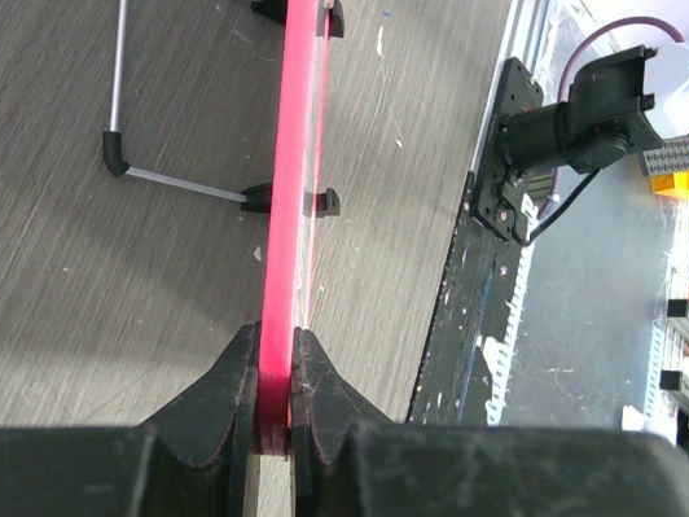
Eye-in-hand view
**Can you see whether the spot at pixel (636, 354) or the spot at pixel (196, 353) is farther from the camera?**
spot at pixel (636, 354)

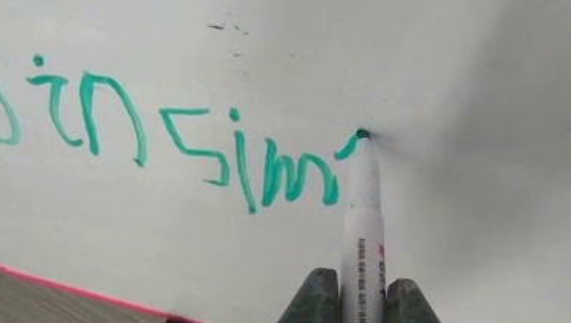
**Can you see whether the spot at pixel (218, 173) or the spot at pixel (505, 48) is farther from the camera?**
spot at pixel (218, 173)

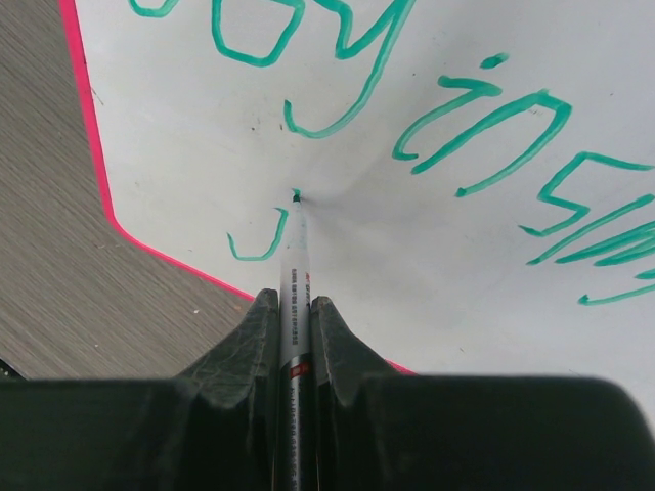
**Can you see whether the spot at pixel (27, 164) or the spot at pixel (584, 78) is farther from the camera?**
spot at pixel (27, 164)

